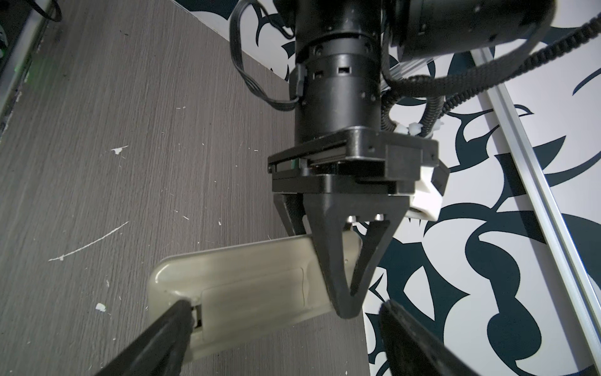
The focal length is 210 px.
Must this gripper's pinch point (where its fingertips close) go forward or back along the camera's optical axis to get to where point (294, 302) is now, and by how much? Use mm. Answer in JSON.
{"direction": "forward", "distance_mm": 28}

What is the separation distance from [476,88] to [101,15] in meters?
0.494

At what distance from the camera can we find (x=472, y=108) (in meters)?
0.530

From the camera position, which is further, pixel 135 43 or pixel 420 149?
pixel 135 43

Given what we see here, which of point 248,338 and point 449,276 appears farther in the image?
point 449,276

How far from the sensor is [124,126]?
0.316m

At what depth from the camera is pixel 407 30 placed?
115 mm

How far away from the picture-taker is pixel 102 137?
294 mm

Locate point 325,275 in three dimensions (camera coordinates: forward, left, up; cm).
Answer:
(12.7, -2.3, -4.8)

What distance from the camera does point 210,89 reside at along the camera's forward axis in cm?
43.4

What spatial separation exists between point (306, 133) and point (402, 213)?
0.250 ft

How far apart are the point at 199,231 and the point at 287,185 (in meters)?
0.266

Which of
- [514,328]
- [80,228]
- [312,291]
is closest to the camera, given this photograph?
[312,291]

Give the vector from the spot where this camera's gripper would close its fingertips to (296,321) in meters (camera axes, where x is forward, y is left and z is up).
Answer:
(0.029, -0.007, -0.022)

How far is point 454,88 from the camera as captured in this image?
0.347ft

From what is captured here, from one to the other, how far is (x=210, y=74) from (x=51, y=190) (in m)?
0.321

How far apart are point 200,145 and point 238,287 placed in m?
0.335

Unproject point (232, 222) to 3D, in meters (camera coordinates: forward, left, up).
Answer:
(0.394, 0.101, -0.057)

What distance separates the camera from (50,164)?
253 millimetres

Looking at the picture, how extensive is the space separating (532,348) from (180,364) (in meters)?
0.639

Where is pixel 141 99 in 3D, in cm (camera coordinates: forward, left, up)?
(34.1, 23.4, 13.8)

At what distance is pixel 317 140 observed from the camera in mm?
111

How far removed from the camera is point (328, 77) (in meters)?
0.120

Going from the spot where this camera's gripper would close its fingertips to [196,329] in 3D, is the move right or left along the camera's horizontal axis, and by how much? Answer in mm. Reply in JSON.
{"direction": "left", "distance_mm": 41}

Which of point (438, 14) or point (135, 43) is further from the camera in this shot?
point (135, 43)

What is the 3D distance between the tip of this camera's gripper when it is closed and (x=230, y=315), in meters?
0.031

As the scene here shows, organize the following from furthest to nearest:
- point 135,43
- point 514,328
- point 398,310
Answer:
1. point 514,328
2. point 135,43
3. point 398,310
